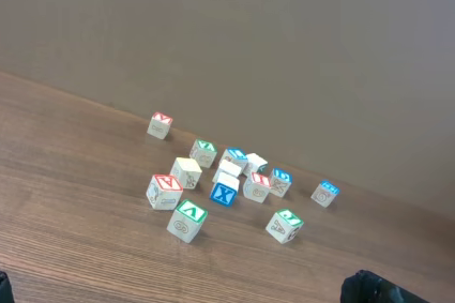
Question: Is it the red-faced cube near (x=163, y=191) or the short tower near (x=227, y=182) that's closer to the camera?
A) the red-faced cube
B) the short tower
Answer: A) the red-faced cube

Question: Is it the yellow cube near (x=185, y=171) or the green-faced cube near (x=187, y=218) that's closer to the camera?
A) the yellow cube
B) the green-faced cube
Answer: B) the green-faced cube

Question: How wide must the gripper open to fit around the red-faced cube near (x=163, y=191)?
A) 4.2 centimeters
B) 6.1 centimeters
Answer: A) 4.2 centimeters

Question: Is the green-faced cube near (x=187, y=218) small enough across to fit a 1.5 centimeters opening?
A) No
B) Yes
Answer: A) No

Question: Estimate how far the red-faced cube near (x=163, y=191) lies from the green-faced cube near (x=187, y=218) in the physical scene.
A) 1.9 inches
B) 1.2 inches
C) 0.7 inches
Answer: A) 1.9 inches

